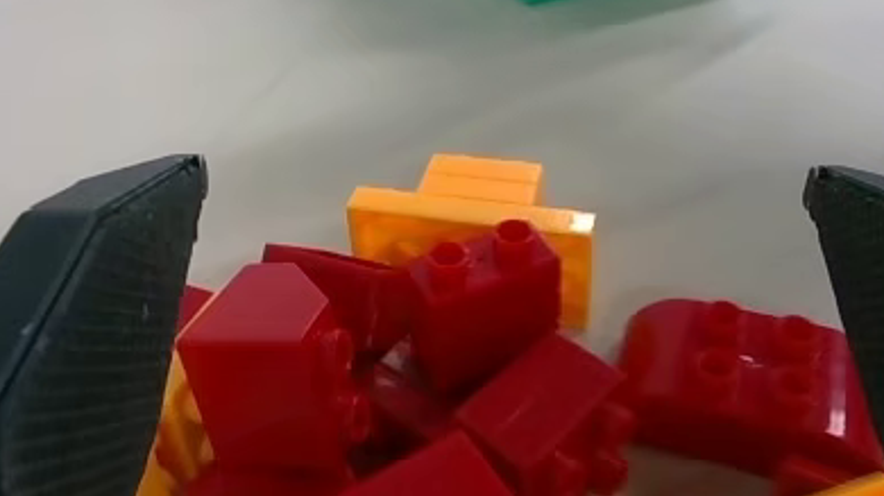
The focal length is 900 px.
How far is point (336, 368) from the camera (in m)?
0.177
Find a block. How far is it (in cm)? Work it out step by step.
Location: (549, 422)
Endpoints: (511, 366), (613, 490)
Span in pixels = √((613 − 511)² + (490 − 366)²) = 161 px
Actual span ≈ 3.2 cm
Depth = focal length × actual span / span in pixels = 900 × 3.2 / 161 = 17.9 cm
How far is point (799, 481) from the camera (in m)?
0.171
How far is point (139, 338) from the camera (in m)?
0.080
